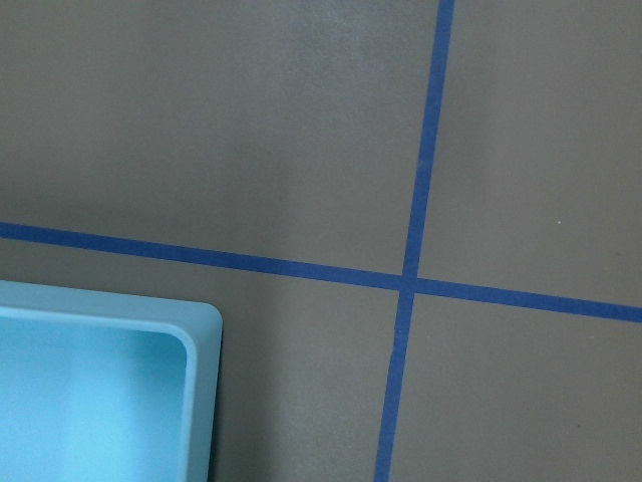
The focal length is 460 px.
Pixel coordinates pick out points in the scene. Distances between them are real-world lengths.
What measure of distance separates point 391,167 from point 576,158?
123 mm

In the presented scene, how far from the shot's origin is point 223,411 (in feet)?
1.01

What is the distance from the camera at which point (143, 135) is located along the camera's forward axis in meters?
0.30

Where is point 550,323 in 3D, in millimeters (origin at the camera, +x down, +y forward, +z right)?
(57, 310, 154)

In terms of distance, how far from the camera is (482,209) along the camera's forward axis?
1.008ft

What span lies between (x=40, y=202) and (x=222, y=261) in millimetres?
126

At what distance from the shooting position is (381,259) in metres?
0.31

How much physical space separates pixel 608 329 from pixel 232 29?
0.32m

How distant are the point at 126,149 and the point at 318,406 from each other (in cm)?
21.2

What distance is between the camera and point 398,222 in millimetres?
307

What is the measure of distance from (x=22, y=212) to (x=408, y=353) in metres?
0.27

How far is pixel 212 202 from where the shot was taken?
0.30m

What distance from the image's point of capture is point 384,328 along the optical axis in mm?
309

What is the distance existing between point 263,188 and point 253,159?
20 mm

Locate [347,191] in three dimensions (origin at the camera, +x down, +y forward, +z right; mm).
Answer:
(-32, 306, 17)

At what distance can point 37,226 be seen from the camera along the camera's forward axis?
0.30m

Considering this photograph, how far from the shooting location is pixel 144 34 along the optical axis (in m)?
0.30

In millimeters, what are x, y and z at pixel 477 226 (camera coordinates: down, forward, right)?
(-9, 308, 104)
